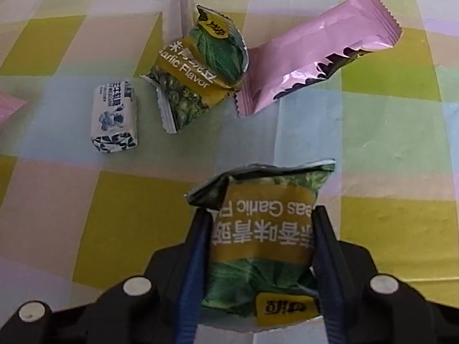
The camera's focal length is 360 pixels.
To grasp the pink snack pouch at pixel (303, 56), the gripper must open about 2.9 cm.
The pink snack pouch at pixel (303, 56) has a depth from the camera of 16.0 cm.
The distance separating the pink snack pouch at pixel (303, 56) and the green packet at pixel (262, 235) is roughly 8.8 cm.
